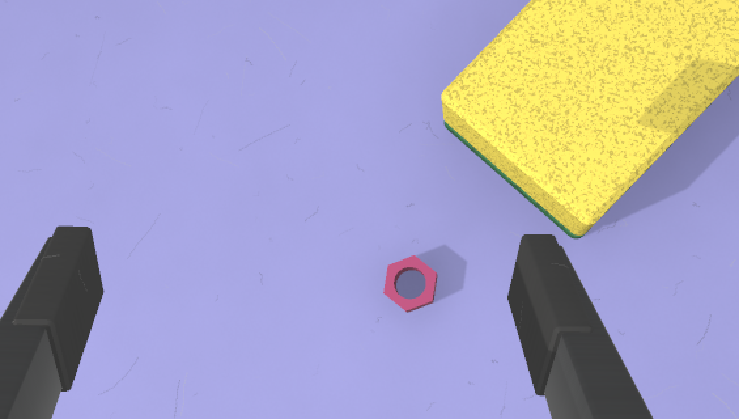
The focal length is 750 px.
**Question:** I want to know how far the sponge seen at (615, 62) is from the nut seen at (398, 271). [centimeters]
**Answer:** I get 9.2 cm.

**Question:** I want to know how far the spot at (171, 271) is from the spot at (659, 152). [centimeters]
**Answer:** I get 16.5 cm.

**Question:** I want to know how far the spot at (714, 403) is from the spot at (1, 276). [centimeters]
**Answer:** I get 24.8 cm.

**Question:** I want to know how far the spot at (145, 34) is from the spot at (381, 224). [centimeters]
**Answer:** I get 11.7 cm.

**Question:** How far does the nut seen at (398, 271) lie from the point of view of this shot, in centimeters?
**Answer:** It's roughly 24.5 cm from the lens.

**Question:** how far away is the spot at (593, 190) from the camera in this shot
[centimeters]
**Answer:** Close to 22.1 cm.

